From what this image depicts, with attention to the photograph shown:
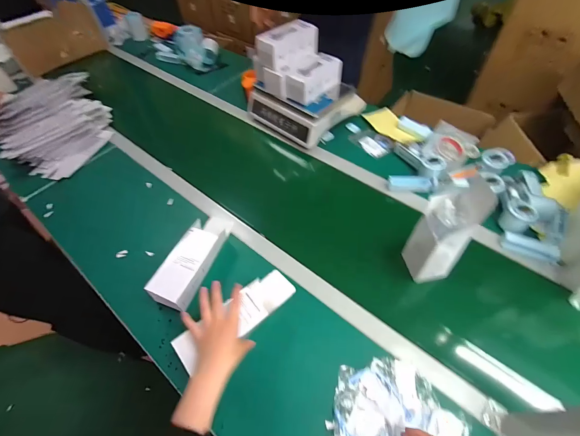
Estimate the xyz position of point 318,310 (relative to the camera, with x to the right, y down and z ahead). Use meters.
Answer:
(0.058, 0.189, 0.588)

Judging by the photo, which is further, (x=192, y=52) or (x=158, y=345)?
(x=192, y=52)

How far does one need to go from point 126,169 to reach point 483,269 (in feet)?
3.575

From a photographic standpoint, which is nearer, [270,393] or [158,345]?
[270,393]

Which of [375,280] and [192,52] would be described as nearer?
[375,280]

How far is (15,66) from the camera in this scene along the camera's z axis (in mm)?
1169

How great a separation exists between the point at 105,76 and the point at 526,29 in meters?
2.140

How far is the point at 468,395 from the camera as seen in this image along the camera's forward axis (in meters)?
0.496

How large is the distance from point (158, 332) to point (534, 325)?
902 millimetres

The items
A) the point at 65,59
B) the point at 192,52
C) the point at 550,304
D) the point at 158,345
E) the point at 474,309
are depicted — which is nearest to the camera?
the point at 158,345

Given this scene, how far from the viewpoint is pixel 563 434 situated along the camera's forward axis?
705 millimetres

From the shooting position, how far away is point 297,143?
2.965 ft

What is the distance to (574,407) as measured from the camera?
69.1 centimetres

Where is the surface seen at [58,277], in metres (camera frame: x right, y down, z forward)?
(-0.693, 0.177, 0.867)

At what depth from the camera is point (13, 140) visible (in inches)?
35.77

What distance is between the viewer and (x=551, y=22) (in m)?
1.430

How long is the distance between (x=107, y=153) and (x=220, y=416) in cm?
82.5

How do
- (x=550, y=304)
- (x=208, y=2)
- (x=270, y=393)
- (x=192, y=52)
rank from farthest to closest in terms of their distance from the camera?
(x=208, y=2) → (x=192, y=52) → (x=550, y=304) → (x=270, y=393)

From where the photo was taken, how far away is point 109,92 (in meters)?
1.441

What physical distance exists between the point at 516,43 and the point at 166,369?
215.9cm

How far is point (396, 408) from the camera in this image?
1.576 ft

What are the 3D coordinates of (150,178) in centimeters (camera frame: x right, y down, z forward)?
(-41.3, -11.7, 85.8)

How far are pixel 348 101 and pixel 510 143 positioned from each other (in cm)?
104.1
